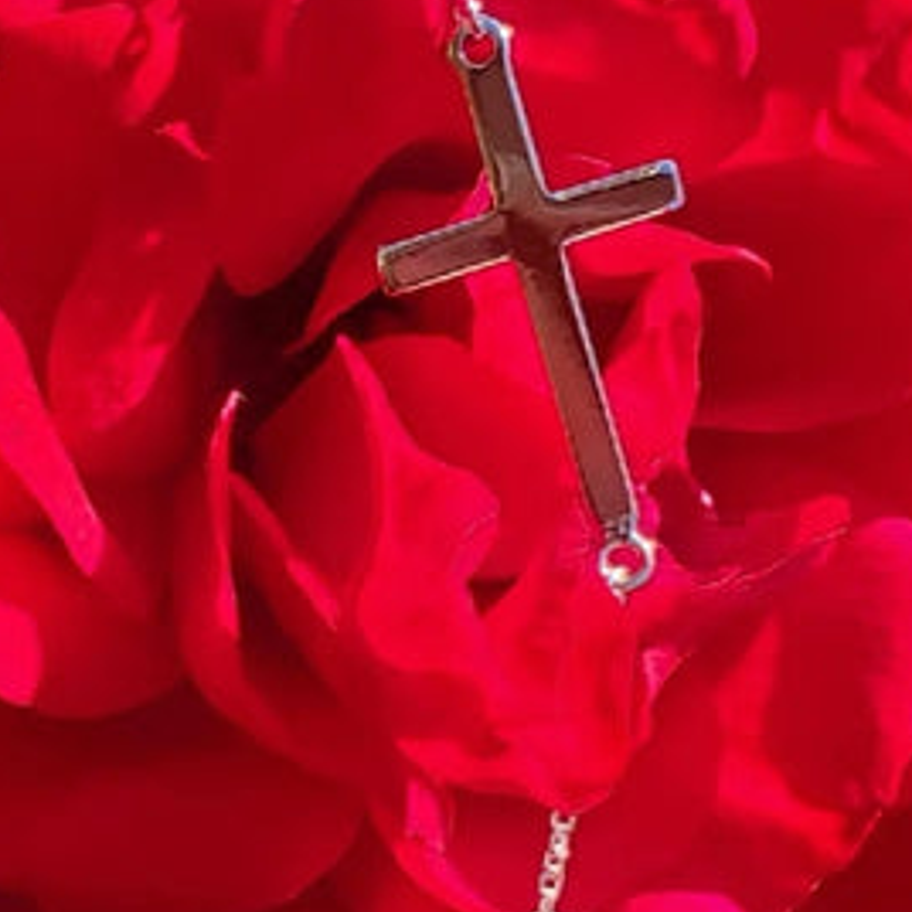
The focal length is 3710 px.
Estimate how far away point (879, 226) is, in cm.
19.7
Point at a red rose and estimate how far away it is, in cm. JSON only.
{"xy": [321, 481], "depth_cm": 19.2}
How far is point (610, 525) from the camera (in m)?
0.19
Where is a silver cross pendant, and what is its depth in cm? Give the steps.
Pixel: (542, 273)
Opposite edges: (467, 22), (631, 587)
Apparent span = √((631 − 467)² + (587 − 22)²) = 588 px
True span ≈ 3.0 cm
Depth = focal length × true span / apparent span = 3710 × 3.0 / 588 = 18.9 cm
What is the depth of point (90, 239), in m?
0.19
